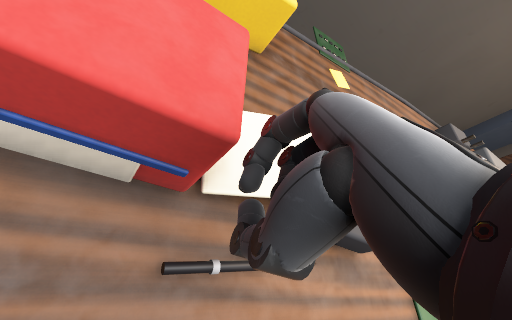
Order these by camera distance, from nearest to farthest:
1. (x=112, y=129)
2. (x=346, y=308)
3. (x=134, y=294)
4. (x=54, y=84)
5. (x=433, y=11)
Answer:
(x=54, y=84) → (x=112, y=129) → (x=134, y=294) → (x=346, y=308) → (x=433, y=11)

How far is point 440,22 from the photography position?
1.132 meters

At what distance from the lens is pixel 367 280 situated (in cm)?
41.3

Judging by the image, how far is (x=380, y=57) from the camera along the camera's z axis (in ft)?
4.208

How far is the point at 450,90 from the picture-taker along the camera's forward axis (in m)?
1.515

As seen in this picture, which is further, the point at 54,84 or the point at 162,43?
the point at 162,43

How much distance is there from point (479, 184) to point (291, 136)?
106 millimetres

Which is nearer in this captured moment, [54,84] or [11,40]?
[11,40]

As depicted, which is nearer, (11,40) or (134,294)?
(11,40)

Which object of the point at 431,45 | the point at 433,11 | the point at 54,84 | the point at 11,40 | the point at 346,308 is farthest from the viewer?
the point at 431,45

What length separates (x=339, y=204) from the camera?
0.278 ft

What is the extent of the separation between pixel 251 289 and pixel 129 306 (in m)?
0.129

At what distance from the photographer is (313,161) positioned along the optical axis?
0.091m

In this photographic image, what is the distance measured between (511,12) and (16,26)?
5.469 feet

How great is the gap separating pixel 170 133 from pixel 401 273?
17.8cm

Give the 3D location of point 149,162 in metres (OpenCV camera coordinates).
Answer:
(-0.096, 0.002, 0.230)

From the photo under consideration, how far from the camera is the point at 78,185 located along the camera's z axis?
24.2 cm

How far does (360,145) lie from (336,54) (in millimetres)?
771

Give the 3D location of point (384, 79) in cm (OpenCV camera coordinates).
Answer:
(70.9, -44.4, 141.4)

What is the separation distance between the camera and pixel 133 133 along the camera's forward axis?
202 mm

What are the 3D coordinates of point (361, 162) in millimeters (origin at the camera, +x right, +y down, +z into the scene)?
(31, 1, 76)

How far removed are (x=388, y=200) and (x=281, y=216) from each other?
4.1 cm

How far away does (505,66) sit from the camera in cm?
137.2
